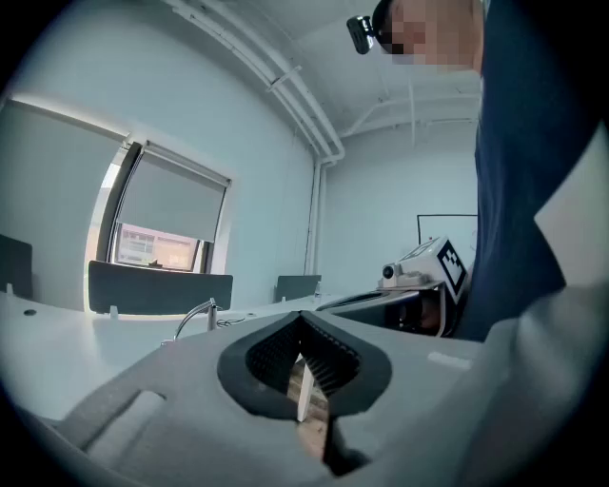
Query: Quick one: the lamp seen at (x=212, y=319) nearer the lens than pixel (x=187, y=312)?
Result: Yes
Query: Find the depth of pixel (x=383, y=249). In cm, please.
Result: 165.8
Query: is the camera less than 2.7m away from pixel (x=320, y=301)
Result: Yes
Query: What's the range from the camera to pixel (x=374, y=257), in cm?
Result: 169.7
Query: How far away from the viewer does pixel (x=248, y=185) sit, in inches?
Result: 44.5
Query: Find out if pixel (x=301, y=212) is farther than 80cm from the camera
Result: Yes
